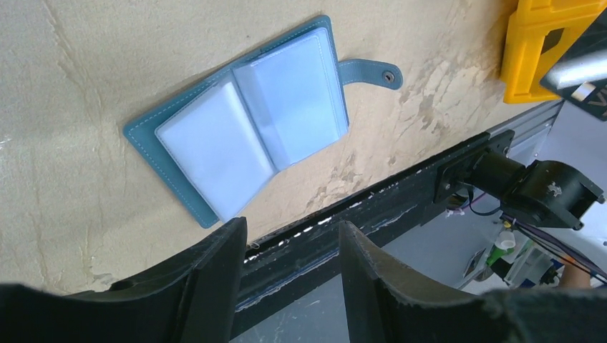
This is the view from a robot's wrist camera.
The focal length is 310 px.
### Robot self-check: advance 15 cm in gripper direction; still short of the card holder at [260, 116]?
nope

### Check whether the orange bin at [550, 21] sits less than 70 cm away from the jaw tips.
yep

### Which direction and how far sideways to align the fingertips with the card holder at [260, 116]? (in centimeters)
That's 2.7 cm to the left.

